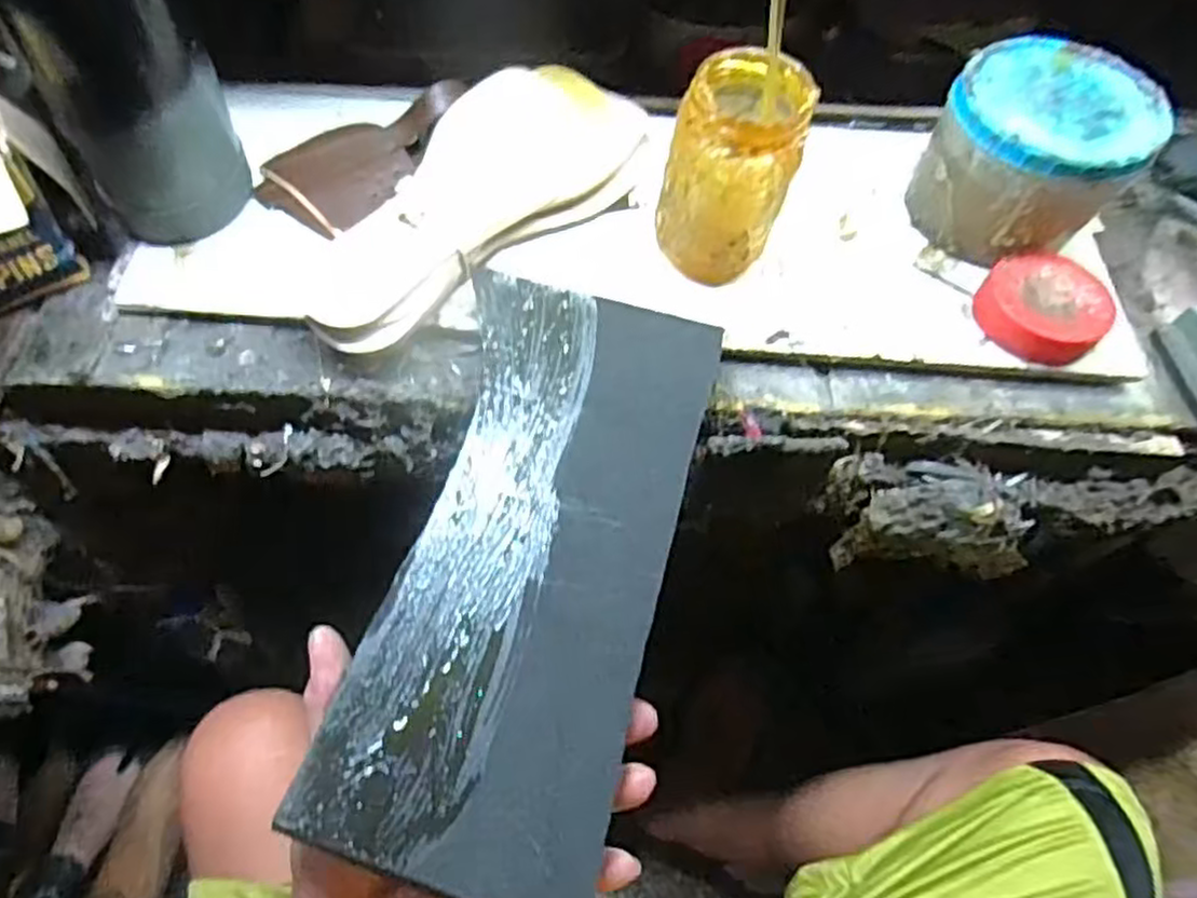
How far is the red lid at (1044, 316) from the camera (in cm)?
44.9
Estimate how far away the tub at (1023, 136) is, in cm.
46.5
